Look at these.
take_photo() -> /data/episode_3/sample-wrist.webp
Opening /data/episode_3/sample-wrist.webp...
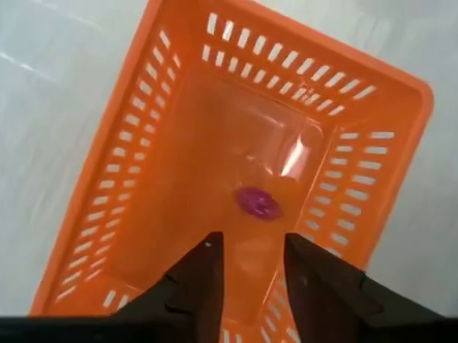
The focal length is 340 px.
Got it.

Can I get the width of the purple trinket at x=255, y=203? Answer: about 14 millimetres
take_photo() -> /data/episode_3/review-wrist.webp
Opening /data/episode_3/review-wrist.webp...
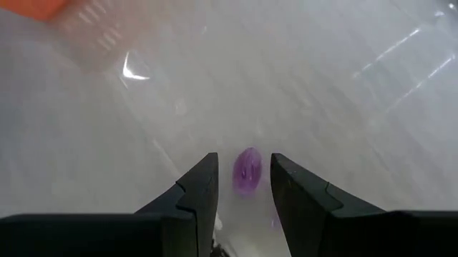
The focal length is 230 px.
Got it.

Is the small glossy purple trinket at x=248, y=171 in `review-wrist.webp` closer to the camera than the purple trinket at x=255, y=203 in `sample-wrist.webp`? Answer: yes
